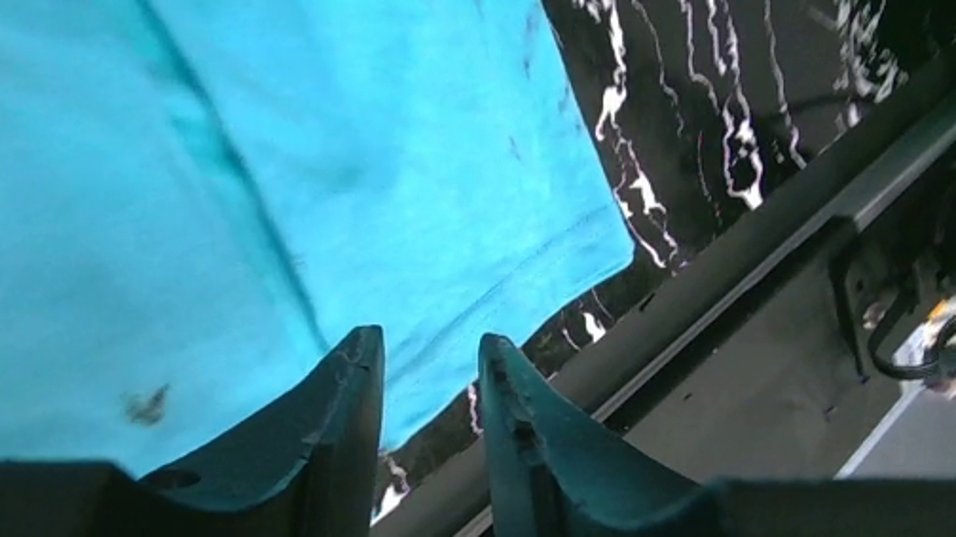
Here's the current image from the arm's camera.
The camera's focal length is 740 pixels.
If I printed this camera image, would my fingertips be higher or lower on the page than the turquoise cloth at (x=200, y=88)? lower
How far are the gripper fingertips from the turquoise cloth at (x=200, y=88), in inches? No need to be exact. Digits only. 4
